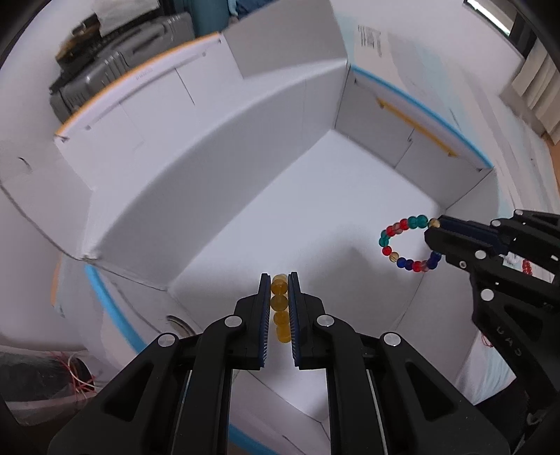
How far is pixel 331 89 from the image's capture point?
22.0 cm

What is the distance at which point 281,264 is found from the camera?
0.727 ft

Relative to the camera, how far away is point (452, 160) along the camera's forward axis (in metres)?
0.196

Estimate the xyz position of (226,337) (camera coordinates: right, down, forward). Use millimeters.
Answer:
(-19, 39, 70)

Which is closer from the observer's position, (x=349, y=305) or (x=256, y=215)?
(x=349, y=305)

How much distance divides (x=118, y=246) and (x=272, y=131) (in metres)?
0.166

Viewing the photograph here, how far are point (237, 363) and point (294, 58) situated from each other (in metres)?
0.352

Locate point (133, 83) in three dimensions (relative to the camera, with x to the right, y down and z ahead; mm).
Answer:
(-220, -224, 214)

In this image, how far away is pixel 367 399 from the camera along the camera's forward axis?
0.138ft

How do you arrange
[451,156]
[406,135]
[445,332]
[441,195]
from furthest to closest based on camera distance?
[441,195] > [406,135] > [451,156] > [445,332]

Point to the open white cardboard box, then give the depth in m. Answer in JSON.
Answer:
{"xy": [217, 146], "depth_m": 0.148}

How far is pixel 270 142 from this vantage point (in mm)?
201

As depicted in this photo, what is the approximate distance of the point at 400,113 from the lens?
0.206 metres

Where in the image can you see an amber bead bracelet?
[280,305]

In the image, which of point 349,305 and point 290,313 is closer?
point 290,313

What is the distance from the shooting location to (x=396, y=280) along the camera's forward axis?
0.216 meters

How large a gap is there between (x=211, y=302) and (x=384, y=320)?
0.603ft

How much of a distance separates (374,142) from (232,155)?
215 millimetres

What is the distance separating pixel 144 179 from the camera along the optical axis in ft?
0.389
